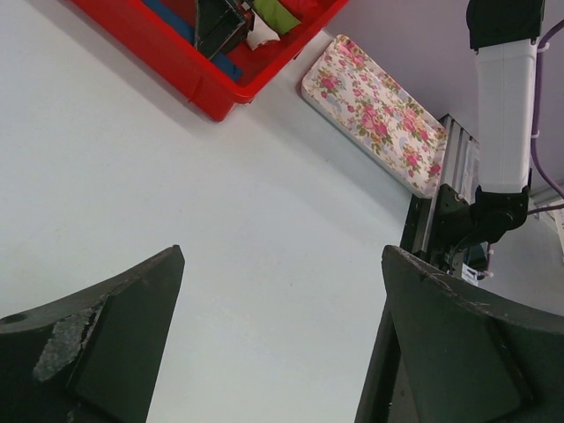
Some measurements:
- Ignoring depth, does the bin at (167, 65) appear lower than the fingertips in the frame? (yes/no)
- no
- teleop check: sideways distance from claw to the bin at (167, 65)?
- left by 134 mm
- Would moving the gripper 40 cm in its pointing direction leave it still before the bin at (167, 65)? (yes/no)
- no
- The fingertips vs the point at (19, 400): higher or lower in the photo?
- higher
